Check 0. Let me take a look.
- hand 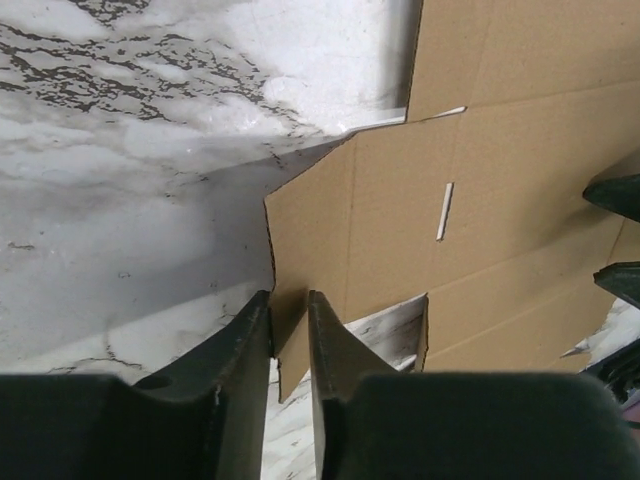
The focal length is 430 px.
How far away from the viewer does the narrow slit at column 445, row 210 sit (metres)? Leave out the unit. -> 0.195
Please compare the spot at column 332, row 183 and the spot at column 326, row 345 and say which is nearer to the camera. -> spot at column 326, row 345
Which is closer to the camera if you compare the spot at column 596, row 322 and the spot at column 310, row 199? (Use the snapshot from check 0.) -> spot at column 310, row 199
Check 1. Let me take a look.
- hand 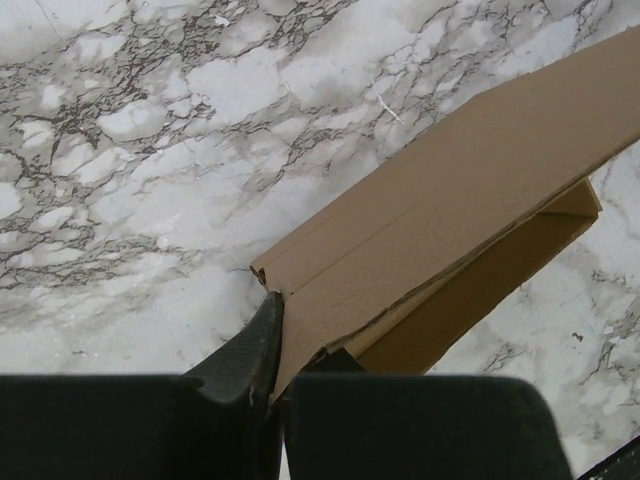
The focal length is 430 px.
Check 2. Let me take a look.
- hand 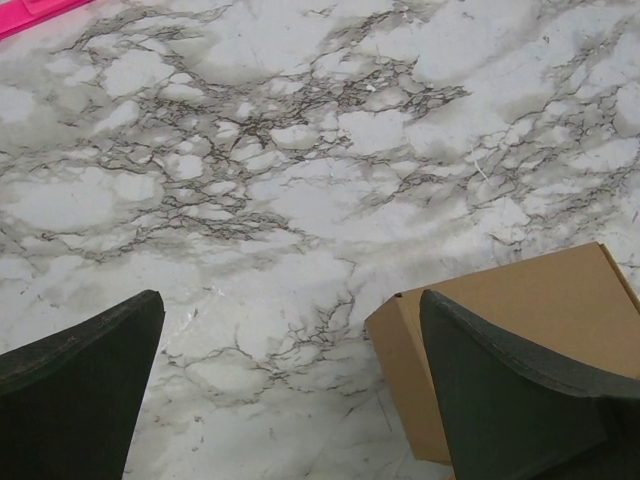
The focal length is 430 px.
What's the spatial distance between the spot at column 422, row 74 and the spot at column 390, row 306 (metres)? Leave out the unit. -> 0.231
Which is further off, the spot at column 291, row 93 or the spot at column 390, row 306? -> spot at column 291, row 93
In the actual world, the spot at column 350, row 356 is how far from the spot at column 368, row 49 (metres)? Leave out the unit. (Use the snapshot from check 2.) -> 0.269
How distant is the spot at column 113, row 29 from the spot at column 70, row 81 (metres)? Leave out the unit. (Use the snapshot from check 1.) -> 0.041
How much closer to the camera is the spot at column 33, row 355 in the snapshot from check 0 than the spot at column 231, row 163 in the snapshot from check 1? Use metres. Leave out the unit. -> 0.141
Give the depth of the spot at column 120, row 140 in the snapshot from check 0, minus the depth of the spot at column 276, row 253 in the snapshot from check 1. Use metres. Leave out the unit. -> -0.133
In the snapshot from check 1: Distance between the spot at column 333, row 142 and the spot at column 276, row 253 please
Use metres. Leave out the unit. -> 0.087
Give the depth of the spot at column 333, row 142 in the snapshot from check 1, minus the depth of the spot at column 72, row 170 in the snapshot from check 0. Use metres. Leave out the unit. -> 0.172
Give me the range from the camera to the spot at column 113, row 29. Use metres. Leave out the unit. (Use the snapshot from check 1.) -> 0.260
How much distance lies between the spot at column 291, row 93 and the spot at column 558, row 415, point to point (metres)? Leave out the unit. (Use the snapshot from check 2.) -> 0.347
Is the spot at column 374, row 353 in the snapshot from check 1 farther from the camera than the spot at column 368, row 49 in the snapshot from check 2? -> No
